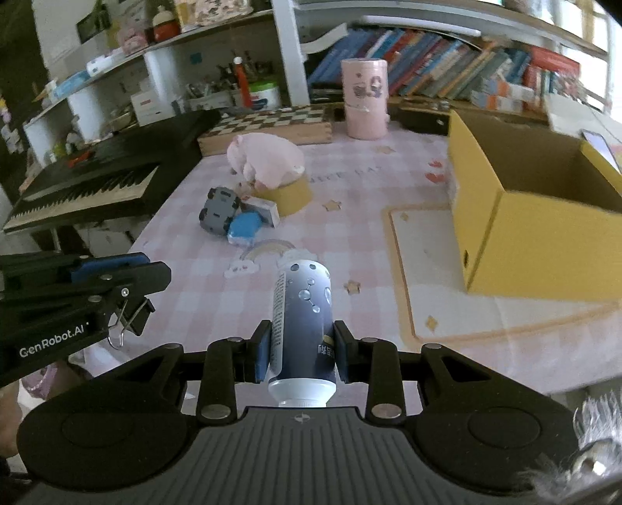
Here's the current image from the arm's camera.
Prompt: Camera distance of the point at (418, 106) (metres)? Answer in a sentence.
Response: The camera sees the point at (418, 106) at a depth of 0.515 metres.

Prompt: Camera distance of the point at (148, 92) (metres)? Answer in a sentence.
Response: The camera sees the point at (148, 92) at a depth of 0.705 metres.

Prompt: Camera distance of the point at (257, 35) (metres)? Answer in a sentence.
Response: The camera sees the point at (257, 35) at a depth of 0.712 metres.

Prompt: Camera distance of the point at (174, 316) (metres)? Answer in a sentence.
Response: The camera sees the point at (174, 316) at a depth of 0.284 metres.

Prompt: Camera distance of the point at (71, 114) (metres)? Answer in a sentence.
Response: The camera sees the point at (71, 114) at a depth of 0.880 metres.

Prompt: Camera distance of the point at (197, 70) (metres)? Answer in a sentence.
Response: The camera sees the point at (197, 70) at a depth of 0.810 metres.

